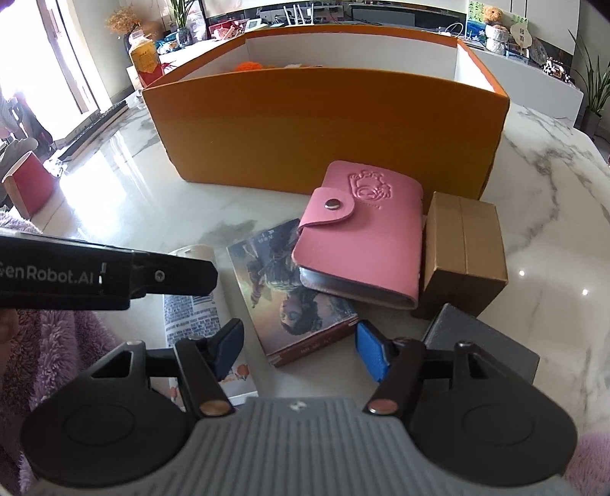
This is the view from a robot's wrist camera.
Which is nearer to us in this shot, the surface at (190, 167) or the picture book at (297, 301)? Answer: The picture book at (297, 301)
Range to the orange box at (324, 126)? Answer: Approximately 199 millimeters
i need the depth for the small brown carton at (465, 244) Answer: Approximately 144 millimeters
Find the depth of the pink wallet at (362, 240). Answer: Approximately 167 millimeters
Estimate the distance from the camera to the surface at (103, 68). Answer: Approximately 1834 millimeters
depth of the surface at (519, 346) Answer: Approximately 125 millimeters
Of the surface at (434, 99) and the surface at (173, 56), which has the smaller depth? Answer: The surface at (434, 99)
